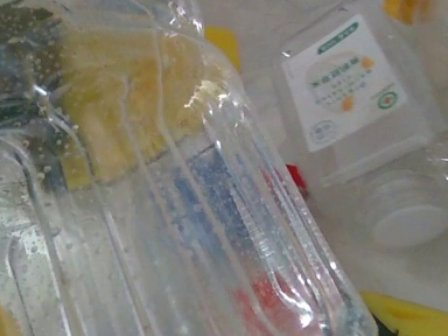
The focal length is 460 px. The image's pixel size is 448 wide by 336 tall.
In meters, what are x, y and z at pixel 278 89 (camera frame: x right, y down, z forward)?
(0.036, -0.054, 0.317)

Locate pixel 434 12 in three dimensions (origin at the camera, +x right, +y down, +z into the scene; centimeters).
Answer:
(12.1, -9.0, 27.4)

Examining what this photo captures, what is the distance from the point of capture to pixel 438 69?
12.02 inches

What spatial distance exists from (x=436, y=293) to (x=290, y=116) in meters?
0.127

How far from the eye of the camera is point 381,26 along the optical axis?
0.288 meters

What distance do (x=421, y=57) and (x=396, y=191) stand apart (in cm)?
12.7

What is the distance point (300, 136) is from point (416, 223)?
81mm

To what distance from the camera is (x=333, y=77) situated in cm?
29.2

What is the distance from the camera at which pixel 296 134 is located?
11.30 inches

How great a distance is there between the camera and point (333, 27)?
1.020ft

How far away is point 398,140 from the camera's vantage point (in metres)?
0.241

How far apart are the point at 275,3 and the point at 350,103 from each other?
236 millimetres

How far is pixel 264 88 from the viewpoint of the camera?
1.355 ft

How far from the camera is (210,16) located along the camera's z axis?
0.544m

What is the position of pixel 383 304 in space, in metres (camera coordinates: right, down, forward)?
(0.028, 0.024, 0.086)

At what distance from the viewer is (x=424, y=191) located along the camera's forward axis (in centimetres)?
23.1
